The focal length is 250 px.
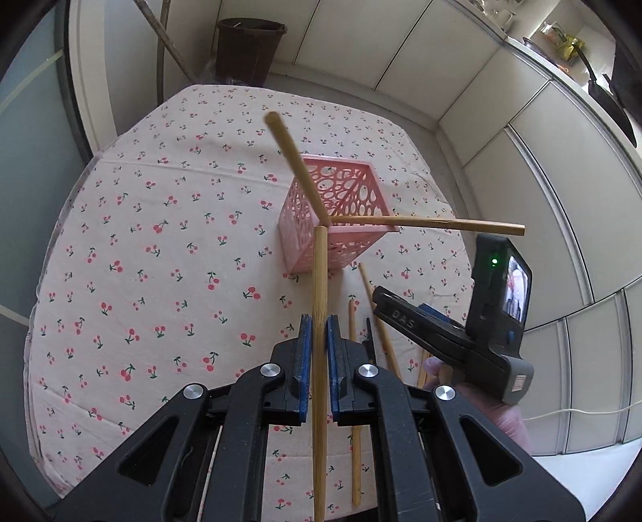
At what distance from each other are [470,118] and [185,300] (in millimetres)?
1281

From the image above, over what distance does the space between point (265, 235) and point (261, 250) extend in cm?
1.9

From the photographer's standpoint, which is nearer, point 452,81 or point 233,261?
point 233,261

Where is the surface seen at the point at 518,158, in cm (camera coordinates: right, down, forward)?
(72.6, -38.4, 63.5)

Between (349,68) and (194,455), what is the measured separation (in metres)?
1.270

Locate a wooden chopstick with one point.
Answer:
(320, 281)

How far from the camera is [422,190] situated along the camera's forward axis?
411 millimetres

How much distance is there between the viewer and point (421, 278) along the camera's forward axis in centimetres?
32.4

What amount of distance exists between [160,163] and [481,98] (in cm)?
125.7

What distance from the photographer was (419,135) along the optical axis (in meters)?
1.088

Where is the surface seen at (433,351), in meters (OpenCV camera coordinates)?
(0.077, 0.061, 0.150)

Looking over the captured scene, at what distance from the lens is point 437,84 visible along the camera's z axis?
0.886m

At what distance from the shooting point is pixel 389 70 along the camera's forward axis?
2.829 ft

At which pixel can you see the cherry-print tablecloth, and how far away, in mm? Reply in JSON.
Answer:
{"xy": [161, 241], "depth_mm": 223}

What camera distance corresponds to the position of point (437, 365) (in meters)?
0.160

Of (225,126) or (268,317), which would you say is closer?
(268,317)

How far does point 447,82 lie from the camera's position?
860 millimetres

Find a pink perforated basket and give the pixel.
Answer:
(335, 209)

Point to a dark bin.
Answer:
[249,48]

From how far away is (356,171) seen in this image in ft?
0.735
